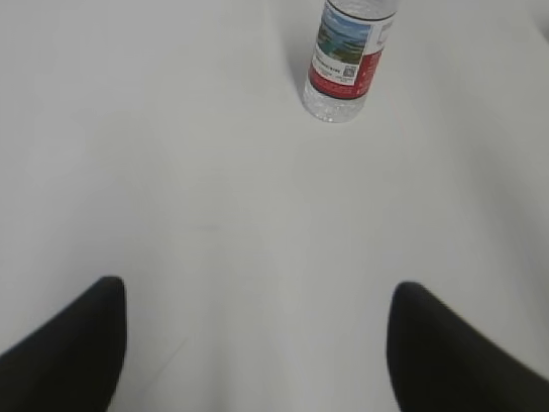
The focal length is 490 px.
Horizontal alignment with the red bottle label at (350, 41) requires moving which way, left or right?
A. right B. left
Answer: A
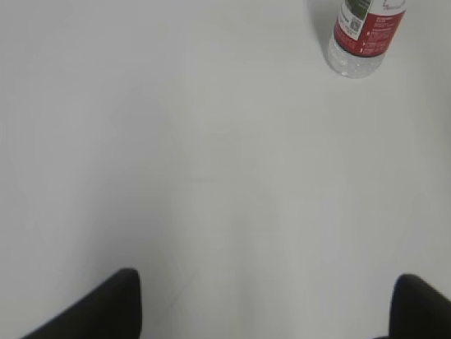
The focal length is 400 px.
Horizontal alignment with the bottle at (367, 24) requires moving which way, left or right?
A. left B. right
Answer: B
